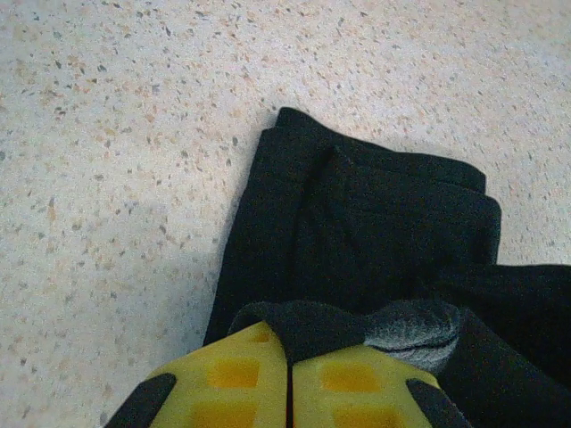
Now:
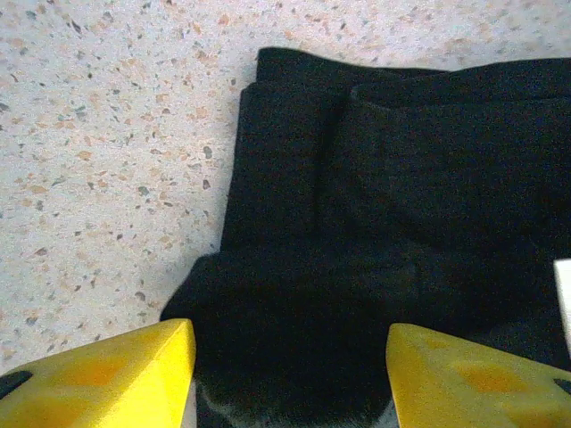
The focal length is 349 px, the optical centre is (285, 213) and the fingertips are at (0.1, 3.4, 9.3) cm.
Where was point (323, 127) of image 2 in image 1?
[312, 166]
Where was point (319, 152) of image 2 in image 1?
[307, 182]
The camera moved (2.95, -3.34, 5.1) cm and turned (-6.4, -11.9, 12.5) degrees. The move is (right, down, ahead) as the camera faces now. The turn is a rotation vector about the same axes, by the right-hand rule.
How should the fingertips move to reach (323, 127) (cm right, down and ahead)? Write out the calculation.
In image 1: (312, 166)
Lens distortion: small
With the camera's turn undone = (312, 166) rotated by (6.4, 11.9, -12.5) degrees = (372, 110)
Parallax in x = 372 - 323 = 49 px
Pixels from centre = 372 - 285 = 87 px
Depth = (focal length * move right - pixels from centre * move ahead) / parallax = (349 * 2.95 - 87 * 5.1) / 49 = (1029.55 - 443.7) / 49 = 585.85 / 49 = 12.0 cm
Right of the camera = (x - centre x) * depth / focal length = (323 - 285) * 12.0 / 349 = 1.3 cm
Down from the camera = (y - centre y) * depth / focal length = (127 - 213) * 12.0 / 349 = -3.0 cm
Offset = (right, down, depth) - fingertips = (1.3, -3.0, 12.0) - (0.1, 3.4, 9.3) = (1.2, -6.4, 2.7) cm
Would closing now pinch that exact spot? no
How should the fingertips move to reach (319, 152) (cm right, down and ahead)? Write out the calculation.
In image 1: (307, 182)
Lens distortion: small
With the camera's turn undone = (307, 182) rotated by (6.4, 11.9, -12.5) degrees = (370, 128)
Parallax in x = 370 - 319 = 51 px
Pixels from centre = 370 - 285 = 85 px
Depth = (focal length * move right - pixels from centre * move ahead) / parallax = (349 * 2.95 - 85 * 5.1) / 51 = (1029.55 - 433.5) / 51 = 596.05 / 51 = 11.7 cm
Right of the camera = (x - centre x) * depth / focal length = (319 - 285) * 11.7 / 349 = 1.1 cm
Down from the camera = (y - centre y) * depth / focal length = (152 - 213) * 11.7 / 349 = -2.0 cm
Offset = (right, down, depth) - fingertips = (1.1, -2.0, 11.7) - (0.1, 3.4, 9.3) = (1.0, -5.4, 2.4) cm
Would closing now pinch that exact spot? no
